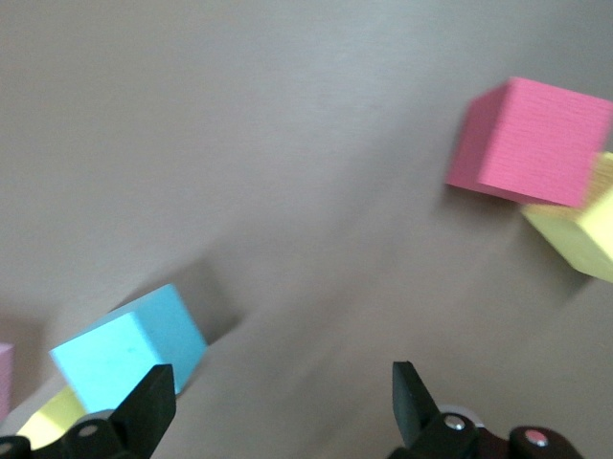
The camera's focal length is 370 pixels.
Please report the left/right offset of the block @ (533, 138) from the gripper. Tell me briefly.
Taken left-right from the claw, the block @ (533, 138) is located 136mm to the right.
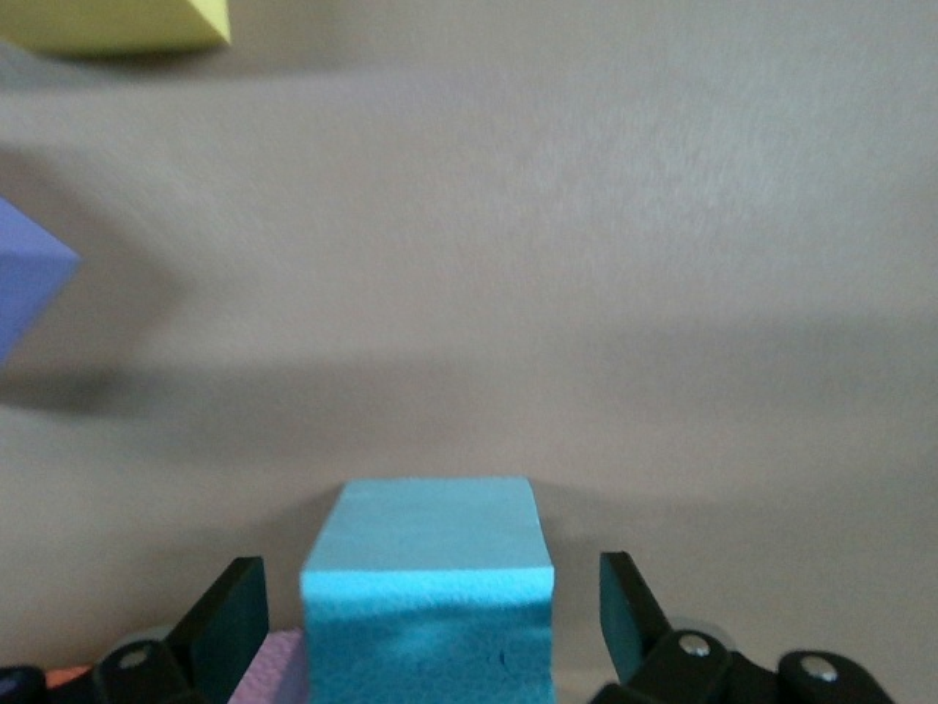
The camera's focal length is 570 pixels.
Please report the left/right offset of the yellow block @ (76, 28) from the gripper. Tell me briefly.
Taken left-right from the claw, the yellow block @ (76, 28) is located 96mm to the left.
